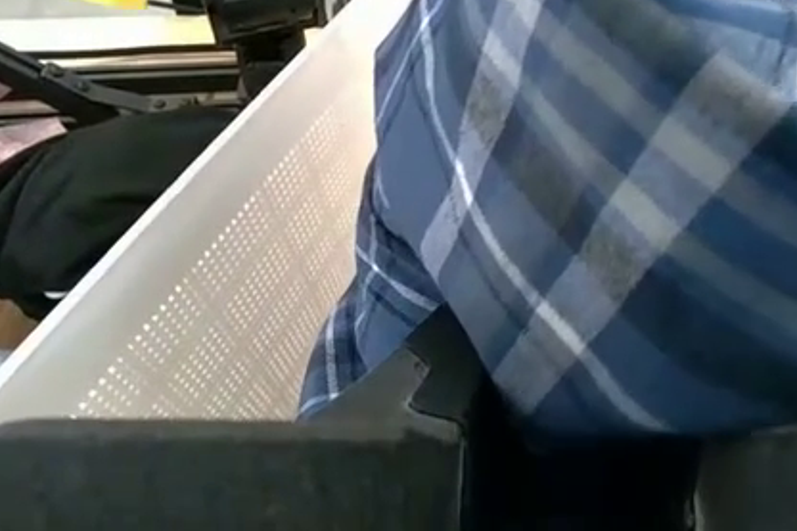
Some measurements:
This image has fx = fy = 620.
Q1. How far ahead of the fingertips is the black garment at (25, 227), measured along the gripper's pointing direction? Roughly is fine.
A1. Roughly 0.18 m.

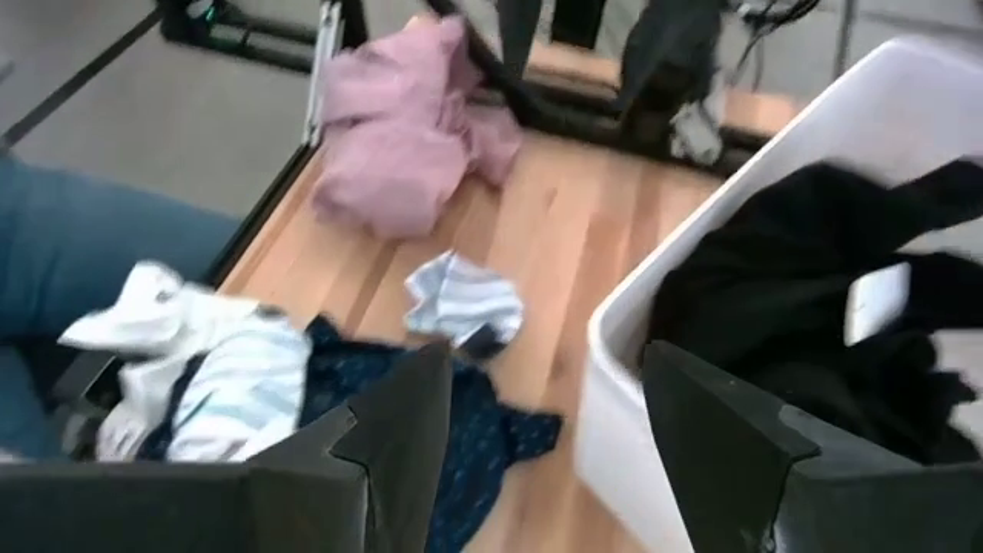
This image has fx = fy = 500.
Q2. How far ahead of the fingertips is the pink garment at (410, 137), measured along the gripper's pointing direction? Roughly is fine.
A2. Roughly 0.37 m.

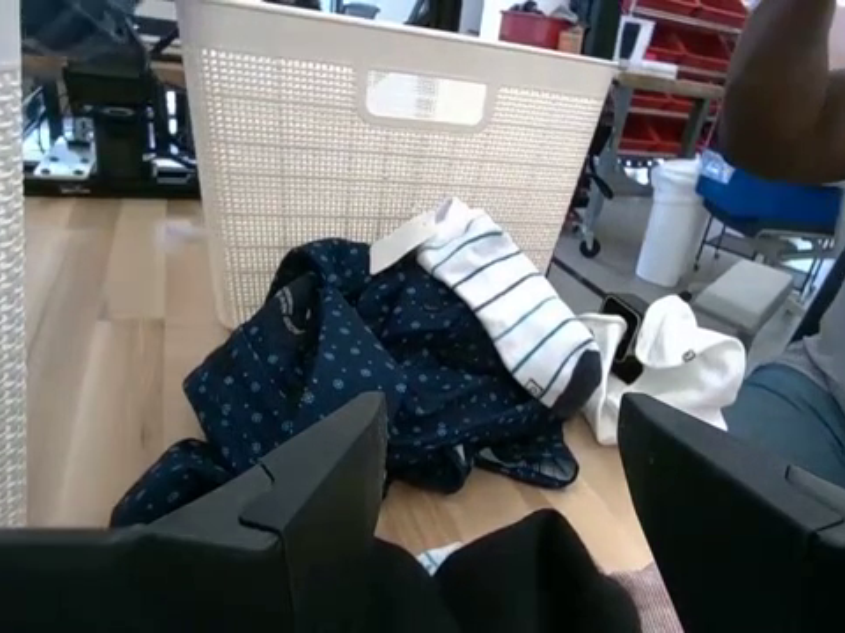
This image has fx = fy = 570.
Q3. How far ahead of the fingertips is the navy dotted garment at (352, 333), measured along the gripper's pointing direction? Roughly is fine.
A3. Roughly 0.20 m.

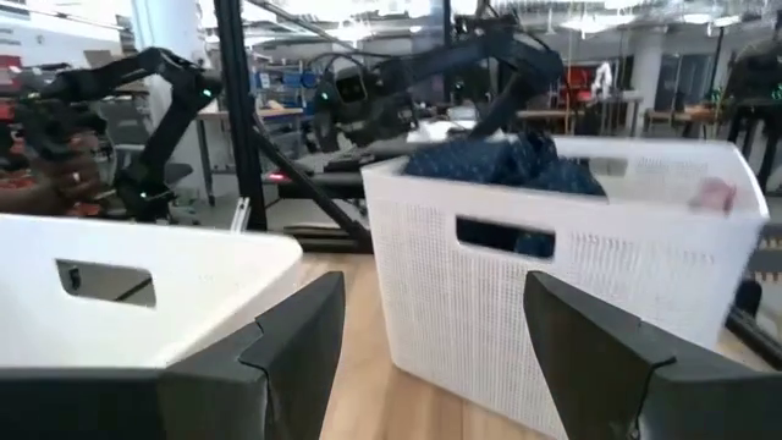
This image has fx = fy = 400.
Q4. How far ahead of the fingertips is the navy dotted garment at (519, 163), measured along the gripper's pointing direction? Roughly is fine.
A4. Roughly 0.32 m.

